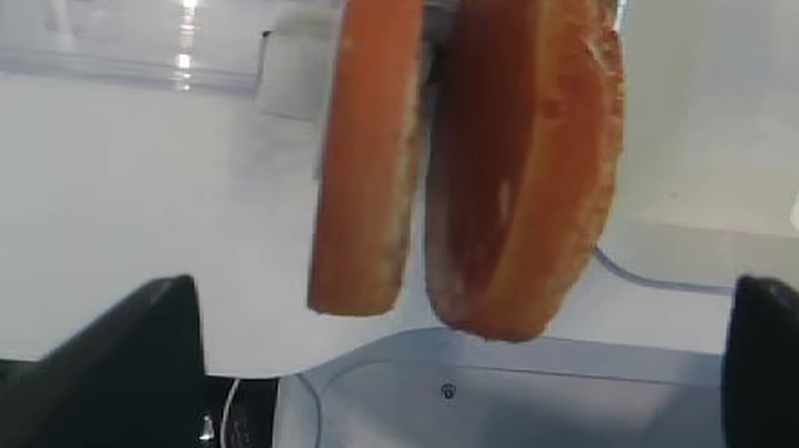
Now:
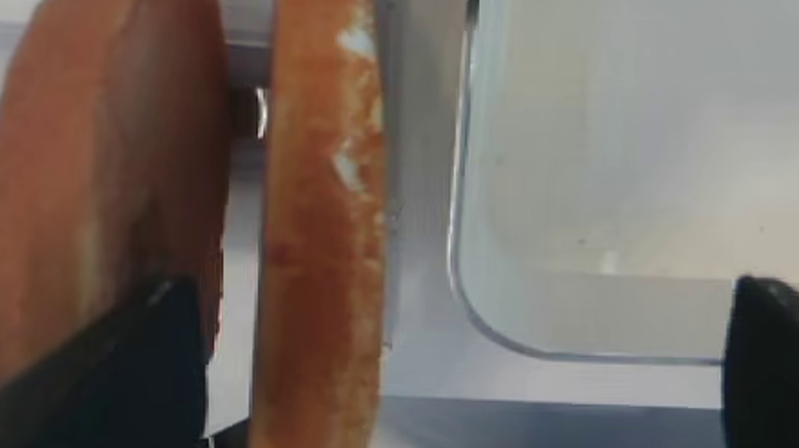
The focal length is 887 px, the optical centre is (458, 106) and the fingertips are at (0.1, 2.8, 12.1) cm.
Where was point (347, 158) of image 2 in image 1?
[594, 45]
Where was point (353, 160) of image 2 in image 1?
[598, 47]
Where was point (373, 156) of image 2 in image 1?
[611, 45]
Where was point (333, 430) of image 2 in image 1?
[565, 252]
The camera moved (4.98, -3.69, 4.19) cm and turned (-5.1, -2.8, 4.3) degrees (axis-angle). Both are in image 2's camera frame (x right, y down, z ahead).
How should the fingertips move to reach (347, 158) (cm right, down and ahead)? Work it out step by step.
In image 1: (594, 45)
Lens distortion: small
Corrected for the turn = (594, 45) rotated by (5.1, 2.8, -4.3) degrees = (632, -48)
Disparity in x = 632 - 347 = 285 px
Pixels from centre = 632 - 458 = 174 px
Depth = (focal length · move right - pixels from centre · move ahead) / disparity = (887 · 4.98 - 174 · 4.19) / 285 = (4417.26 - 729.06) / 285 = 3688.2 / 285 = 12.9 cm
Right of the camera = (x - centre x) · depth / focal length = (347 - 458) · 12.9 / 887 = -1.6 cm
Down from the camera = (y - centre y) · depth / focal length = (158 - 106) · 12.9 / 887 = 0.8 cm
From the fingertips = (right, down, depth) - fingertips = (-1.6, 0.8, 12.9) - (0.1, 2.8, 12.1) = (-1.7, -2.0, 0.8) cm
Between the fingers? maybe
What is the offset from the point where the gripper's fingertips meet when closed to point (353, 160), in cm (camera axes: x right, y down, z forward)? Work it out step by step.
In image 1: (598, 47)
Lens distortion: small
Corrected for the turn = (598, 47) rotated by (5.1, 2.8, -4.3) degrees = (637, -46)
Disparity in x = 637 - 353 = 284 px
Pixels from centre = 637 - 458 = 179 px
Depth = (focal length · move right - pixels from centre · move ahead) / disparity = (887 · 4.98 - 179 · 4.19) / 284 = (4417.26 - 750.01) / 284 = 3667.25 / 284 = 12.9 cm
Right of the camera = (x - centre x) · depth / focal length = (353 - 458) · 12.9 / 887 = -1.5 cm
Down from the camera = (y - centre y) · depth / focal length = (160 - 106) · 12.9 / 887 = 0.8 cm
From the fingertips = (right, down, depth) - fingertips = (-1.5, 0.8, 12.9) - (0.1, 2.8, 12.1) = (-1.6, -2.0, 0.8) cm
Between the fingers? maybe
